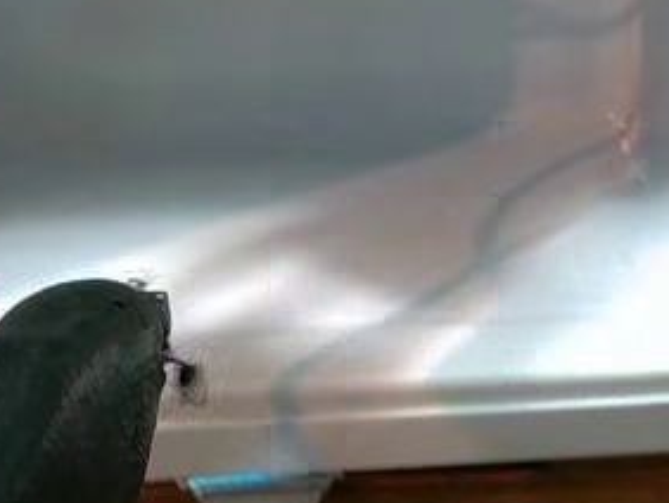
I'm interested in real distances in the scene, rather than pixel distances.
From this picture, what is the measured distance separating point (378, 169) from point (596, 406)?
0.558 feet

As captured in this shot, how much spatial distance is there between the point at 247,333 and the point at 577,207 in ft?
0.492

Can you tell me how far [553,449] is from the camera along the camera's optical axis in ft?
0.992

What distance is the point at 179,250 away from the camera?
38.1 centimetres

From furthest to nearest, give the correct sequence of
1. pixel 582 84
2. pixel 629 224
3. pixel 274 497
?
1. pixel 582 84
2. pixel 629 224
3. pixel 274 497

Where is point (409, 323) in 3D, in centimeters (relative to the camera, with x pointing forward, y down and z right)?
(32.8, 2.4, 2.6)

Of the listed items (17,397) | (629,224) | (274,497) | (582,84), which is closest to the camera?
(17,397)

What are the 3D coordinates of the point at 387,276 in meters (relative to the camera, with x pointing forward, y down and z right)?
(0.355, 0.009, 0.020)

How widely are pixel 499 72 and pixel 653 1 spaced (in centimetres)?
7.6

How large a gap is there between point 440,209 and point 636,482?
13.7 cm

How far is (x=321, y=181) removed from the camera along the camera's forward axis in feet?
1.390

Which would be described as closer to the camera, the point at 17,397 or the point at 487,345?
the point at 17,397

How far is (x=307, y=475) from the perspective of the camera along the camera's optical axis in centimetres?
30.7

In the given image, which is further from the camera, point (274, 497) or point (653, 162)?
point (653, 162)

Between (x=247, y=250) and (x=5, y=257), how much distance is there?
0.302 feet

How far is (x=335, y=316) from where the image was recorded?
333mm

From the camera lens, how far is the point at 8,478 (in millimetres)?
66

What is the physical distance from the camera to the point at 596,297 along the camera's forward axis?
0.332 m

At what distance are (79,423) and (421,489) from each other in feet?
0.830

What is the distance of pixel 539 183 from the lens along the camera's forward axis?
0.410m

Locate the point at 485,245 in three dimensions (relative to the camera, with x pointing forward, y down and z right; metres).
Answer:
(0.369, -0.003, 0.058)

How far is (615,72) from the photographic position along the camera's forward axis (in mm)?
439
